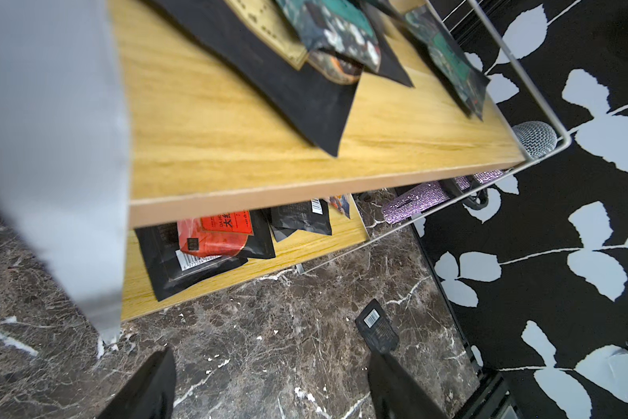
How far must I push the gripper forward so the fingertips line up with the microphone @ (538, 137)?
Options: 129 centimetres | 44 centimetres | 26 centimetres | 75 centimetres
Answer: 26 centimetres
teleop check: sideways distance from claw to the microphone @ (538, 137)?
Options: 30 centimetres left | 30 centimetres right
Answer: 30 centimetres right
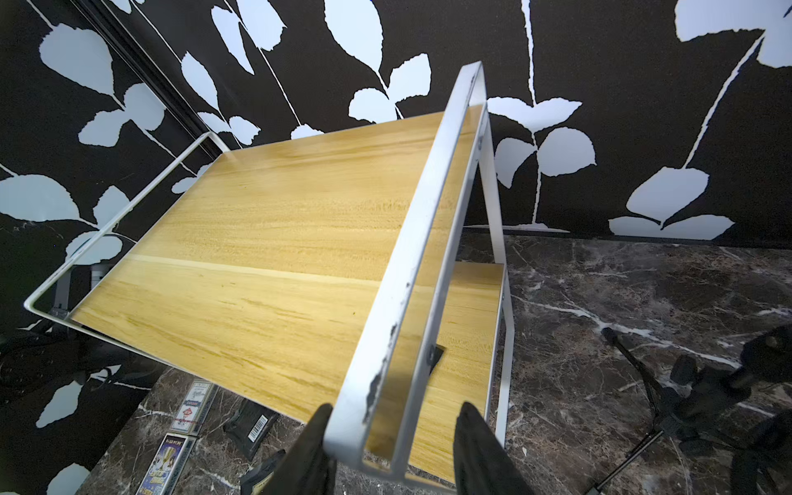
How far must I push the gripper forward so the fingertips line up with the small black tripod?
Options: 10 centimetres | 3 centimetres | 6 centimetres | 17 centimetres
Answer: 10 centimetres
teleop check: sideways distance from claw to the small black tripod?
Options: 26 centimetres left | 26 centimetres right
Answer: 26 centimetres right
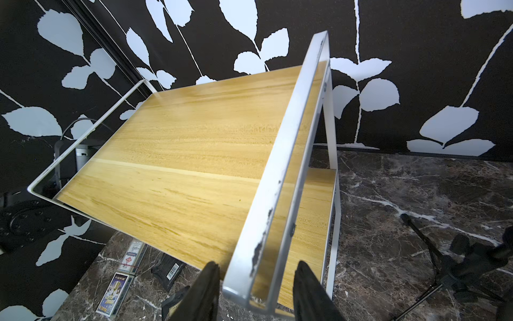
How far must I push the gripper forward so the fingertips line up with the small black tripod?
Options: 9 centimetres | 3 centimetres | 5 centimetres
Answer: 9 centimetres
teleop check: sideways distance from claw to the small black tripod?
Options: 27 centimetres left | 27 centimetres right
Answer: 27 centimetres right
